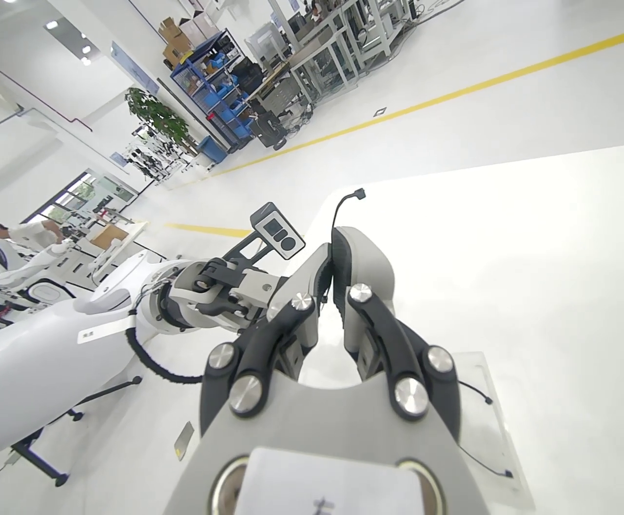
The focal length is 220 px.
### Is the distance from the camera to the spot at pixel (410, 129) greater than the distance to the spot at pixel (380, 346)? Return a boolean.
True

### Farther one, the spot at pixel (366, 221) or the spot at pixel (151, 187)?
The spot at pixel (151, 187)

### Where along the depth axis is the spot at pixel (317, 124), counting from the camera? In m, please.
Roughly 3.17 m

### Please compute the straight-line distance between the spot at pixel (151, 187) and the spot at pixel (317, 124). In m, please.
Roughly 5.12 m

